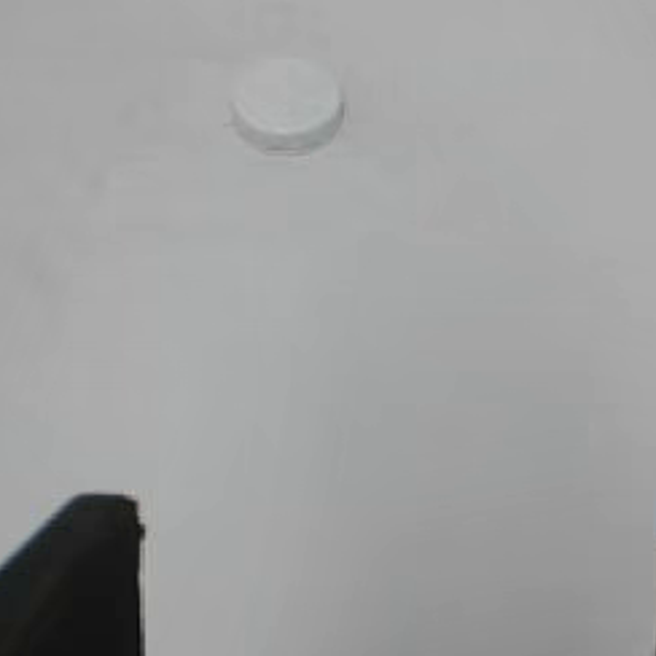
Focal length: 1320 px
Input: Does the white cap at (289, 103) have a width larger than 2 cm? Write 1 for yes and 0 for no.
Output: 1
